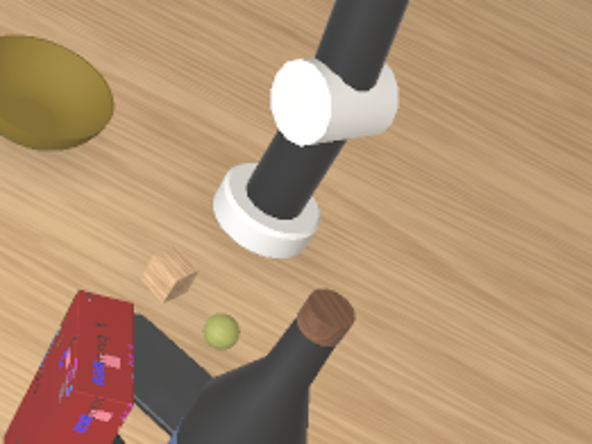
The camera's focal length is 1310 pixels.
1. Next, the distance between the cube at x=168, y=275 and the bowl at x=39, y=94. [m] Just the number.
0.26
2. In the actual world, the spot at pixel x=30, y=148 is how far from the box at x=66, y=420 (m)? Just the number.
0.42
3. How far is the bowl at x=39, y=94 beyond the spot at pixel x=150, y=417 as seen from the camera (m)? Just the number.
0.21
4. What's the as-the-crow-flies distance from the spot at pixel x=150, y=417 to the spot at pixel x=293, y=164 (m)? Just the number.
0.28
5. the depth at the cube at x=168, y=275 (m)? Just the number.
1.15
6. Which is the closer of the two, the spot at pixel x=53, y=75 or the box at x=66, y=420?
box at x=66, y=420
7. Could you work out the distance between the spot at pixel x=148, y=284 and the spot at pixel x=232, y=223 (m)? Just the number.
0.12
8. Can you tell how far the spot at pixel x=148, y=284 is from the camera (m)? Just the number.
1.17
